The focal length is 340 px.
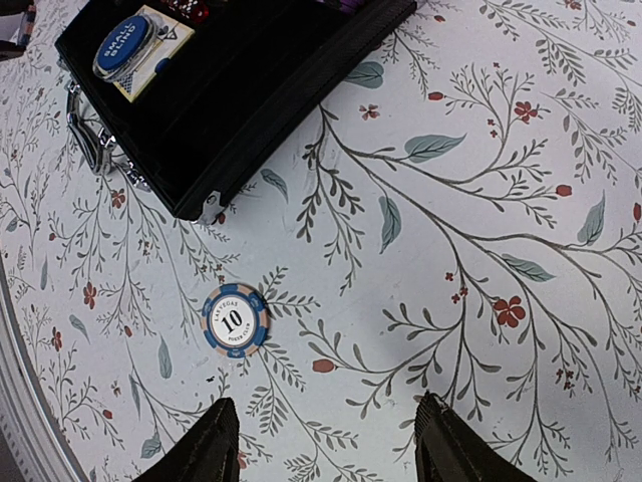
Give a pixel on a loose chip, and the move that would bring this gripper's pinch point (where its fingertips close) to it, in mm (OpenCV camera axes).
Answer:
(236,319), offset (-47, -10, 79)

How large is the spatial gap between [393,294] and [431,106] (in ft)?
0.329

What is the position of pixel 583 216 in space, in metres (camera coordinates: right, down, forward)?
(0.133, -0.012, 0.139)

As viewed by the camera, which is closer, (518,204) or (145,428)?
(518,204)

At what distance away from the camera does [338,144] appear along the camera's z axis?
177 mm

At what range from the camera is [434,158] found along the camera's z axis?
0.163 metres

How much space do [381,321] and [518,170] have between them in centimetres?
10.3

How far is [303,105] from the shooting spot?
0.573ft

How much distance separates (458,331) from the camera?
0.485 ft

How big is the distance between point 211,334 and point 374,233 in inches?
4.02

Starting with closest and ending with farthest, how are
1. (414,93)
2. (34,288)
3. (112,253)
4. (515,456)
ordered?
(515,456)
(414,93)
(112,253)
(34,288)

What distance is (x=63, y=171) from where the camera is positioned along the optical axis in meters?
0.237

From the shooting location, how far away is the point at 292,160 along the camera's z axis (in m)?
0.182

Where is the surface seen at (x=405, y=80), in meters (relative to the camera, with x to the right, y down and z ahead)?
(0.046, -0.088, 0.174)

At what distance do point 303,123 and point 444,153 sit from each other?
3.10 inches

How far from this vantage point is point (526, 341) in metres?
0.139

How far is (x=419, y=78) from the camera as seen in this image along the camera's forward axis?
17.2 cm
